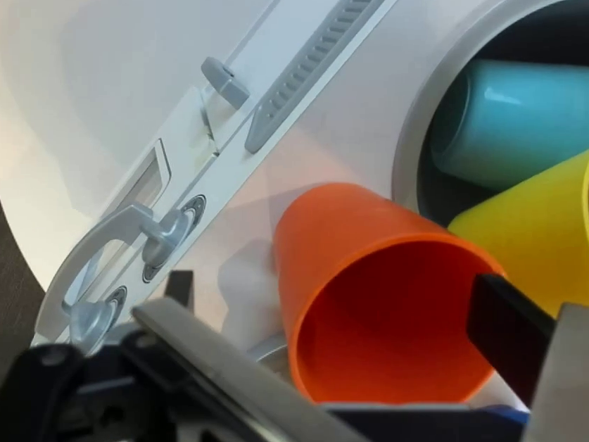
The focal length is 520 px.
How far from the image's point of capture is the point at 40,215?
639mm

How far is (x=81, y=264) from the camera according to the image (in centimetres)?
34.3

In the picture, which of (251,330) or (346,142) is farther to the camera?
(251,330)

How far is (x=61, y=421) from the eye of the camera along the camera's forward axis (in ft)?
0.279

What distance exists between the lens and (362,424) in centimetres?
8.8

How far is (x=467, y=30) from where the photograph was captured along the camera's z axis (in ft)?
0.729

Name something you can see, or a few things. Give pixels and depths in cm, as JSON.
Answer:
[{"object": "tilted yellow cup", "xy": [554, 236], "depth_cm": 20.2}]

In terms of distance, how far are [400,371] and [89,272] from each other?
24.4 cm

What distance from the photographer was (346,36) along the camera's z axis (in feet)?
0.774

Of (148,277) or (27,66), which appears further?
(27,66)

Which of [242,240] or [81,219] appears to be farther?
[81,219]

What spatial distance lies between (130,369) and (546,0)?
21.7cm

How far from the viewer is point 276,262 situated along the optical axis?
226 mm

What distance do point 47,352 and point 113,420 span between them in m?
0.022

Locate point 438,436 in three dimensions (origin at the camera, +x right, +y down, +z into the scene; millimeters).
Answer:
(24, 36, 91)

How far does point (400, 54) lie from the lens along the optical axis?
0.221m

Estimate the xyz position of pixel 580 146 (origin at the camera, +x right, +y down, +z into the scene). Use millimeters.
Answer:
(127, -34, 248)

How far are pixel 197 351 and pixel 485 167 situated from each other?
20.1 centimetres
